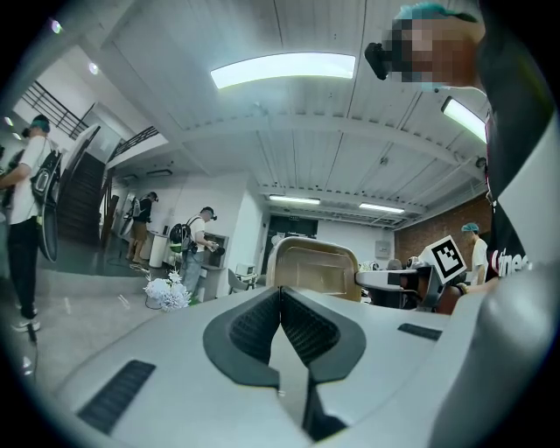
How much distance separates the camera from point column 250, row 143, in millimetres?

2197mm

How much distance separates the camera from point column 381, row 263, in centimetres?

437.7cm

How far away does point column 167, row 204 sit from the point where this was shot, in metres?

3.140m

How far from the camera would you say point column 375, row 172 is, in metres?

2.368m

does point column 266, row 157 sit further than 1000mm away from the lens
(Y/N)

Y

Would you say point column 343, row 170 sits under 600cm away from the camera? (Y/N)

Y

